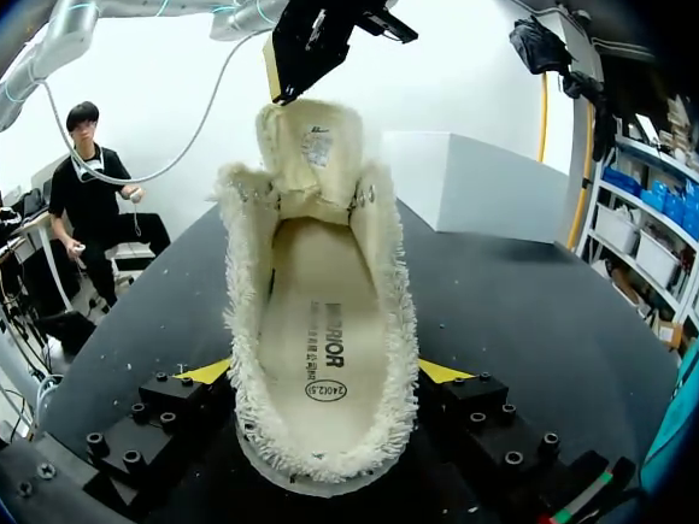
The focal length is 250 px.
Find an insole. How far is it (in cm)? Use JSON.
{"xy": [322, 352], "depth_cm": 11.7}
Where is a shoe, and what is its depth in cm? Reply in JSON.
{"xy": [319, 318], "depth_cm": 13.7}
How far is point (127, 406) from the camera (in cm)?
9.5
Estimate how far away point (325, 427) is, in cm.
8.2
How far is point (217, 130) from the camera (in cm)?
126.7
